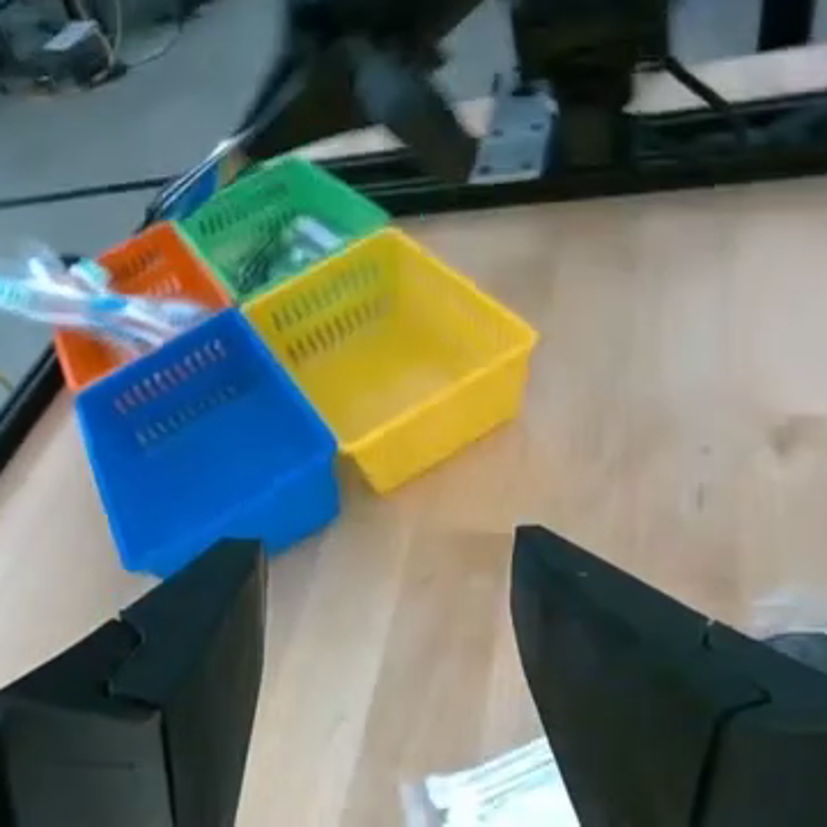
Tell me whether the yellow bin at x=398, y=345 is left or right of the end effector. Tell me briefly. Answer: Right, that's it.
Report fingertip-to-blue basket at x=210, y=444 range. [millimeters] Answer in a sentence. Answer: I estimate 357 mm.
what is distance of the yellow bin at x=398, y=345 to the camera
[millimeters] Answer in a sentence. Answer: I'd say 474 mm.
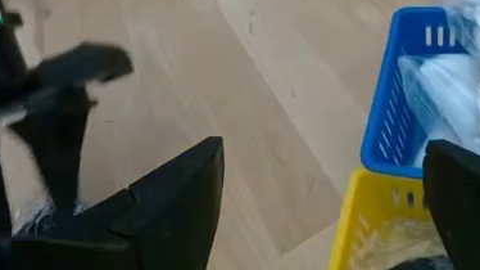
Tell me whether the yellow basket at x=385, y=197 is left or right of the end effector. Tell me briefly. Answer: Right, that's it.
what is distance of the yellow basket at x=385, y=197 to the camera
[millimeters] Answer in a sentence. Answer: I'd say 195 mm.
